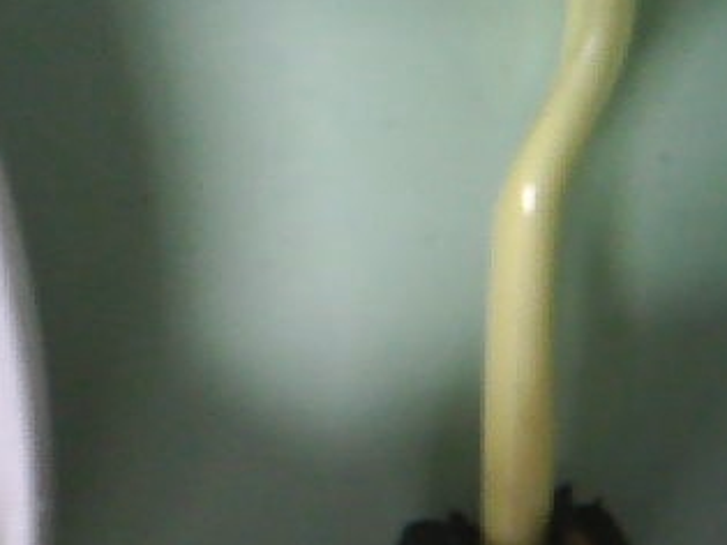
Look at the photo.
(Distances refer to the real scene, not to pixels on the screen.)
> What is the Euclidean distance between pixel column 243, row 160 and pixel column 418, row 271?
~0.9 in
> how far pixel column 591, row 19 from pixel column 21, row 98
~2.4 in
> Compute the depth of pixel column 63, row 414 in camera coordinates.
~5.2 in
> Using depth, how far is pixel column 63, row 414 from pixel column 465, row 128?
~2.2 in
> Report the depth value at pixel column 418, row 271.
~4.9 in
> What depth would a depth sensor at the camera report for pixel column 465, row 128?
~4.8 in
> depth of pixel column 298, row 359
~5.0 in
